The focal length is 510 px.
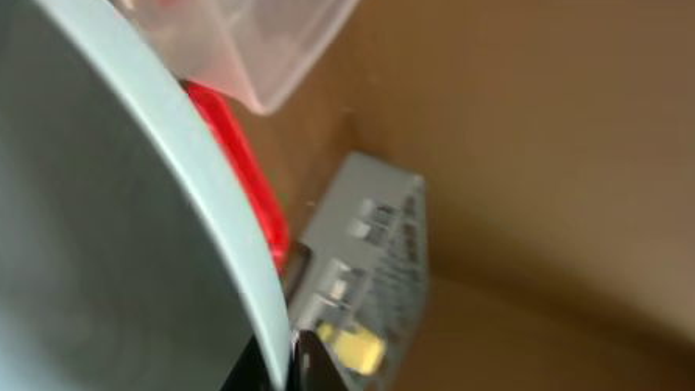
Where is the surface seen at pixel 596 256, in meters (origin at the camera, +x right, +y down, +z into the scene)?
(0.411, 0.100, 0.898)

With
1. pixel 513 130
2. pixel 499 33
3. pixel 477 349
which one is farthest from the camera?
pixel 477 349

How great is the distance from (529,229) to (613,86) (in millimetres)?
375

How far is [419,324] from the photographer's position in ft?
3.73

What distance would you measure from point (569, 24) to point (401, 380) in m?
0.80

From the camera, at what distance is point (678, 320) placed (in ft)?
3.15

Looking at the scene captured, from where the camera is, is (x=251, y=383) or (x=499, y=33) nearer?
(x=251, y=383)

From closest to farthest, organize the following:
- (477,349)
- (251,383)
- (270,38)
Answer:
(251,383), (270,38), (477,349)

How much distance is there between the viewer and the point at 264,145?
1.673 ft

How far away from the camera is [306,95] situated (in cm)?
55.6

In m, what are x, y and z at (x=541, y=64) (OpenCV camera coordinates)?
(0.222, -0.152, 0.606)

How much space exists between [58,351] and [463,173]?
77.7 cm

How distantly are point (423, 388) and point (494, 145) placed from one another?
0.57 m

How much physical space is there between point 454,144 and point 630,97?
25.6cm

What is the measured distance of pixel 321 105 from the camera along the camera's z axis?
1.965ft

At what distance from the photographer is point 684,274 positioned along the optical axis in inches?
33.04

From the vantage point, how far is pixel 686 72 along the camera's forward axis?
0.54 m

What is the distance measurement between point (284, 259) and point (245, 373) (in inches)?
22.50

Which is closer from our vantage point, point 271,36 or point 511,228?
point 271,36

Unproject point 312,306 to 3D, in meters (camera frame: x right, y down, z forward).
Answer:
(-0.046, 0.138, 0.641)

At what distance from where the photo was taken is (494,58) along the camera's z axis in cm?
62.4

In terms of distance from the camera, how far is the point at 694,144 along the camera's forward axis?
0.62 meters

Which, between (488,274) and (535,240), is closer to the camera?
(535,240)
